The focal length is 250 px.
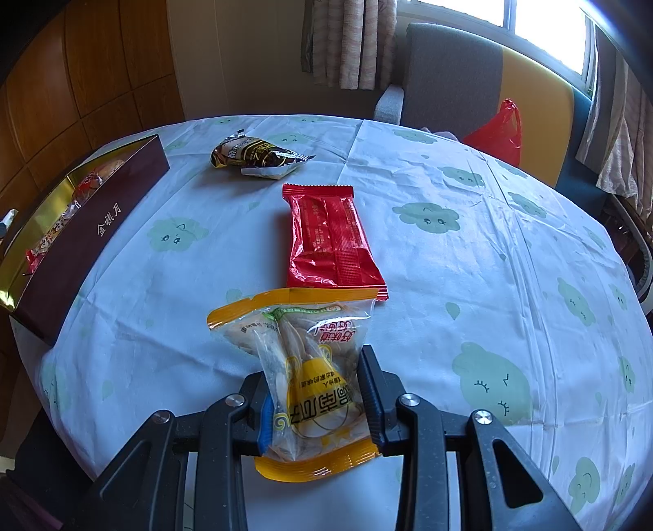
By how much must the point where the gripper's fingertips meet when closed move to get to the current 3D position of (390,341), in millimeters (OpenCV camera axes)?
(39, -4, 9)

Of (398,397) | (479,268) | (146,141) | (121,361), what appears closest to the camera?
(398,397)

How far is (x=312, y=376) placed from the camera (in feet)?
0.31

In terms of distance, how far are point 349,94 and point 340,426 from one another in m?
1.37

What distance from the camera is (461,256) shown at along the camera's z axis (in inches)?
7.12

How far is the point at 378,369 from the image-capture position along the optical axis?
3.71 inches

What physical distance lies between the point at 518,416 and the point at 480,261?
0.416 feet

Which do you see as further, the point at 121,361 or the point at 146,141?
the point at 146,141

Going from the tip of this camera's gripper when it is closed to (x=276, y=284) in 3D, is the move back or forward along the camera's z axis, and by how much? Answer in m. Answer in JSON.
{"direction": "forward", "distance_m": 0.033}

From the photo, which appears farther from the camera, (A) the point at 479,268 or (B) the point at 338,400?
(A) the point at 479,268

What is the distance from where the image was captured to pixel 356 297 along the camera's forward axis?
0.12 meters

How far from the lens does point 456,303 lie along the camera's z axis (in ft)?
0.51

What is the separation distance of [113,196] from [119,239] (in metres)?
0.05

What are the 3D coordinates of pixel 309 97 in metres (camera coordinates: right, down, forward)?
(-0.065, -1.004, 1.064)

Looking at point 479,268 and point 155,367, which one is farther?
point 479,268

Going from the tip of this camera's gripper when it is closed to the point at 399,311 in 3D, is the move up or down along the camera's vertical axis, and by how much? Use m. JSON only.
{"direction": "up", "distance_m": 0.020}

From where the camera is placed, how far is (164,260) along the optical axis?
0.17 meters

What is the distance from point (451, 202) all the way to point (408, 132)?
200 millimetres

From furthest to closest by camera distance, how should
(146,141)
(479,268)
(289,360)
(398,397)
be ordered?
(146,141), (479,268), (289,360), (398,397)

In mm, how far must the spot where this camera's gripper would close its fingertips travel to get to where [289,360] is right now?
35

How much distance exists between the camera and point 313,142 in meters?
0.30

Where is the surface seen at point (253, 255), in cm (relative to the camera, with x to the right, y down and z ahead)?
(-5.0, -2.2, 17.8)

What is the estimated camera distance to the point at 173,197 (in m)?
0.23

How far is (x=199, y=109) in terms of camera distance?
1.27 metres

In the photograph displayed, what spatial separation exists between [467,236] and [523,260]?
0.07 metres

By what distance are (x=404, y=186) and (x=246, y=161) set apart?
16.9cm

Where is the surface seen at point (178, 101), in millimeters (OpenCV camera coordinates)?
(-1011, -1303, 1204)
